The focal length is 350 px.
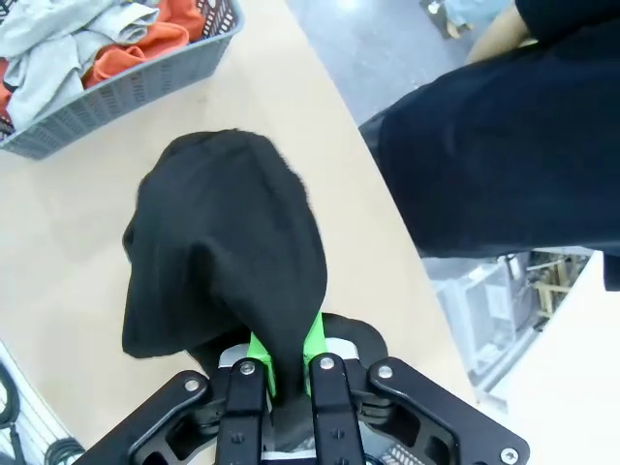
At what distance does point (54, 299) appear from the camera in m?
0.36

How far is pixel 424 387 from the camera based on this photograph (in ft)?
0.27

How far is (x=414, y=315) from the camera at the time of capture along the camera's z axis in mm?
555

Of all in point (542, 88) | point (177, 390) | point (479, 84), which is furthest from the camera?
point (479, 84)

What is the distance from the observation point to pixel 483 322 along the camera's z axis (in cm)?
180.2

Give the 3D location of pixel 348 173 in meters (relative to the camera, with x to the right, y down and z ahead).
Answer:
(0.054, -0.098, 0.506)

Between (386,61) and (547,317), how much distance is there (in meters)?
1.96

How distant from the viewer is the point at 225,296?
0.10m

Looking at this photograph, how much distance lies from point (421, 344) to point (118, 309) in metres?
0.47

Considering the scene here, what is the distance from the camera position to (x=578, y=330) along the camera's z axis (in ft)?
2.61

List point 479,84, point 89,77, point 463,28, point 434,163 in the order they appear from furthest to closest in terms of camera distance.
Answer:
point 463,28
point 434,163
point 479,84
point 89,77

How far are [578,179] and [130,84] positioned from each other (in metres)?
0.51

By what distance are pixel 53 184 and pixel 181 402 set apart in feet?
1.36

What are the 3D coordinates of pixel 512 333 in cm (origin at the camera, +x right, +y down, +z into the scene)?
(117.2, 53.8, 177.6)

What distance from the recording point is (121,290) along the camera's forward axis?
0.39 m

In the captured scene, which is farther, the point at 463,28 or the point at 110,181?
the point at 463,28

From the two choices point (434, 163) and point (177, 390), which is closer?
point (177, 390)

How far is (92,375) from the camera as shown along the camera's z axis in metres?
0.38

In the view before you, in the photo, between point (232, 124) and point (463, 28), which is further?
point (463, 28)

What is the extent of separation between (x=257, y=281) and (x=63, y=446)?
0.68 meters

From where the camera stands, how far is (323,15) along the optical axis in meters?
1.43

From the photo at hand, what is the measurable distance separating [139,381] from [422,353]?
1.467 feet

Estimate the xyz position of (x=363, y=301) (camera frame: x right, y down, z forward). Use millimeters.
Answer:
(78, 90, 519)
